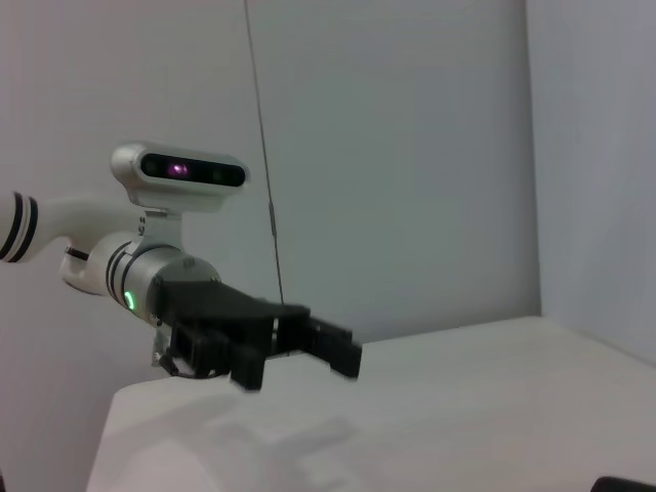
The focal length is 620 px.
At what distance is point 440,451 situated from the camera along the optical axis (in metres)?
0.558

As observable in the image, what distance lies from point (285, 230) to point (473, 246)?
27.7 cm

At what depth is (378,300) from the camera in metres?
0.903

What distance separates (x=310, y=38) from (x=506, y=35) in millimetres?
272

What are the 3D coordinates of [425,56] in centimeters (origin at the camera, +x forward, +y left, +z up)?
(84.3, -12.3, 25.8)

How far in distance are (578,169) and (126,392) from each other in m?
0.624

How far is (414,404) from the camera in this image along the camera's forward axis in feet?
2.157

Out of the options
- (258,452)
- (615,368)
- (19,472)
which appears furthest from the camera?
(19,472)

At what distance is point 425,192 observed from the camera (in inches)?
34.76

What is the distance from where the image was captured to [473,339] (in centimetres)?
85.6

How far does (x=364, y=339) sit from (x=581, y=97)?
17.15 inches

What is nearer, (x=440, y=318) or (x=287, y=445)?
(x=287, y=445)

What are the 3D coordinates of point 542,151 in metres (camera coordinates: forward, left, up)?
(0.870, -0.290, 0.135)

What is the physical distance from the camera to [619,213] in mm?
735

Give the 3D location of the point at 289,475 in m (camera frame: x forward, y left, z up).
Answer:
(0.533, 0.039, -0.194)

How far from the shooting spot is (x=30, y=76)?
770 millimetres

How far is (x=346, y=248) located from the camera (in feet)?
2.885

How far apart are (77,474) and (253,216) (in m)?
0.434

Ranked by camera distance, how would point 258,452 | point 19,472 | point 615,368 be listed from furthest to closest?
1. point 19,472
2. point 615,368
3. point 258,452

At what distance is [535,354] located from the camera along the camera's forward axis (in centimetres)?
79.0

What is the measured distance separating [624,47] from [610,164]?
0.132m

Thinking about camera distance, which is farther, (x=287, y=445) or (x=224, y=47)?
(x=224, y=47)
